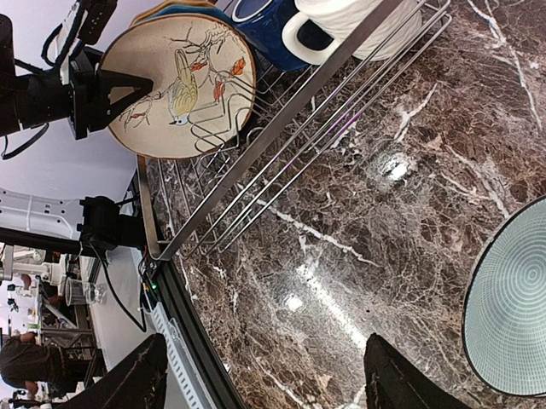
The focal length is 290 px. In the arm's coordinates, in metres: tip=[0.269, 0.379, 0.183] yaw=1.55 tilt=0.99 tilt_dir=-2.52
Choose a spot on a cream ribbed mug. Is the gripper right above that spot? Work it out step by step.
Cream ribbed mug: pixel (338, 17)
Going straight down, the gripper lands at: (405, 309)
Error right in the image ≈ 0.015 m, ignoring height (the point only appears left of the landing spot because of the viewpoint)
Error up in the image ≈ 0.219 m
Image right, in the arm's axes = (cos(yaw), sin(yaw)) = (cos(1.55), sin(1.55)) = (0.021, 1.000)
Image up, in the arm's axes = (-sin(yaw), cos(yaw)) = (-1.000, 0.021)
Move = error right * image right + error up * image up = 0.015 * (0.021, 1.000) + 0.219 * (-1.000, 0.021) = (-0.219, 0.020) m
Goal = tip + move = (0.269, 0.379) + (-0.219, 0.020) = (0.050, 0.399) m
Distance to move = sqrt((-0.219)^2 + 0.020^2) = 0.220 m
Lined up (within 0.02 m)? 0.220 >= 0.02, so no
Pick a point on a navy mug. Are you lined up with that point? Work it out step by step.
Navy mug: pixel (260, 19)
Going straight down, the gripper lands at: (405, 309)
Error right in the image ≈ -0.060 m
Error up in the image ≈ 0.271 m
Image right, in the arm's axes = (cos(yaw), sin(yaw)) = (cos(1.55), sin(1.55)) = (0.021, 1.000)
Image up, in the arm's axes = (-sin(yaw), cos(yaw)) = (-1.000, 0.021)
Move = error right * image right + error up * image up = -0.060 * (0.021, 1.000) + 0.271 * (-1.000, 0.021) = (-0.272, -0.054) m
Goal = tip + move = (0.269, 0.379) + (-0.272, -0.054) = (-0.003, 0.325) m
Distance to move = sqrt((-0.272)^2 + (-0.054)^2) = 0.277 m
Lined up (within 0.02 m)? 0.277 >= 0.02, so no
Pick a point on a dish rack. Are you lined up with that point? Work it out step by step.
Dish rack: pixel (296, 110)
Going straight down, the gripper lands at: (405, 309)
Error right in the image ≈ -0.031 m
Error up in the image ≈ 0.144 m
Image right, in the arm's axes = (cos(yaw), sin(yaw)) = (cos(1.55), sin(1.55)) = (0.021, 1.000)
Image up, in the arm's axes = (-sin(yaw), cos(yaw)) = (-1.000, 0.021)
Move = error right * image right + error up * image up = -0.031 * (0.021, 1.000) + 0.144 * (-1.000, 0.021) = (-0.145, -0.028) m
Goal = tip + move = (0.269, 0.379) + (-0.145, -0.028) = (0.124, 0.351) m
Distance to move = sqrt((-0.145)^2 + (-0.028)^2) = 0.148 m
Lined up (within 0.02 m)? 0.148 >= 0.02, so no
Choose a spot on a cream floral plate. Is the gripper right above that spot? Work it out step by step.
Cream floral plate: pixel (198, 61)
Going straight down, the gripper lands at: (405, 309)
Error right in the image ≈ -0.162 m
Error up in the image ≈ 0.279 m
Image right, in the arm's axes = (cos(yaw), sin(yaw)) = (cos(1.55), sin(1.55)) = (0.021, 1.000)
Image up, in the arm's axes = (-sin(yaw), cos(yaw)) = (-1.000, 0.021)
Move = error right * image right + error up * image up = -0.162 * (0.021, 1.000) + 0.279 * (-1.000, 0.021) = (-0.282, -0.156) m
Goal = tip + move = (0.269, 0.379) + (-0.282, -0.156) = (-0.013, 0.223) m
Distance to move = sqrt((-0.282)^2 + (-0.156)^2) = 0.322 m
Lined up (within 0.02 m)? 0.322 >= 0.02, so no
